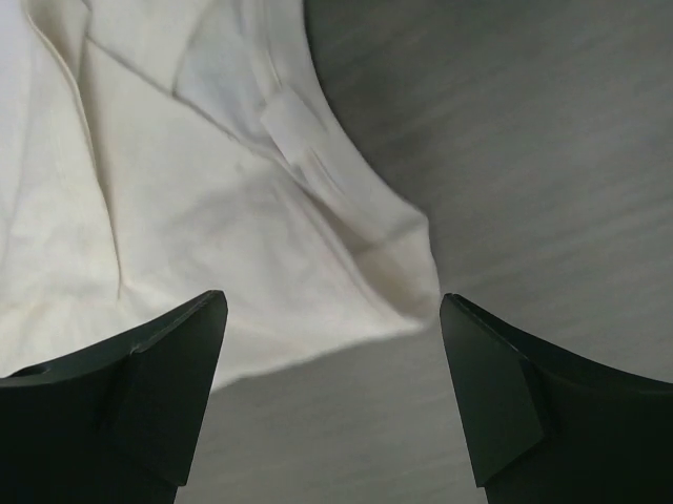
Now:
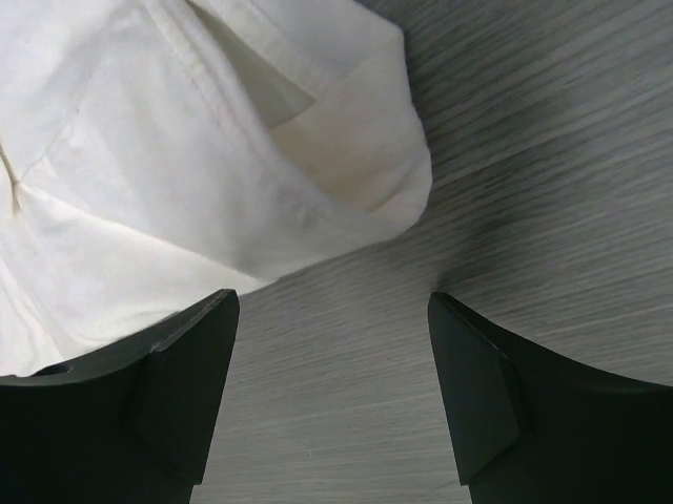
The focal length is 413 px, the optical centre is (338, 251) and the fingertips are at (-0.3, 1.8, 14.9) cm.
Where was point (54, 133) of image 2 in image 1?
[180, 252]
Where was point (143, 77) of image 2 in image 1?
[275, 234]
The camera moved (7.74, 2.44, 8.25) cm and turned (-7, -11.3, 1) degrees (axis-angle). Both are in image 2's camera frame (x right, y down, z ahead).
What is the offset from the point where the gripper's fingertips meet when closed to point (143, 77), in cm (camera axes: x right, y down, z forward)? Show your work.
Match in image 1: (275, 234)
Lens distortion: small
With the camera's turn undone = (275, 234) rotated by (7, 11.3, -1) degrees = (356, 184)
Parallax in x = 356 - 143 = 213 px
Pixels from centre = 356 - 338 = 18 px
Depth = (focal length * move right - pixels from centre * move ahead) / parallax = (413 * 7.74 - 18 * 8.25) / 213 = (3196.62 - 148.5) / 213 = 3048.12 / 213 = 14.3 cm
Right of the camera = (x - centre x) * depth / focal length = (143 - 338) * 14.3 / 413 = -6.8 cm
Down from the camera = (y - centre y) * depth / focal length = (77 - 251) * 14.3 / 413 = -6.0 cm
From the fingertips = (right, down, depth) - fingertips = (-6.8, -6.0, 14.3) - (-0.3, 1.8, 14.9) = (-6.5, -7.8, -0.6) cm
Between the fingers? no
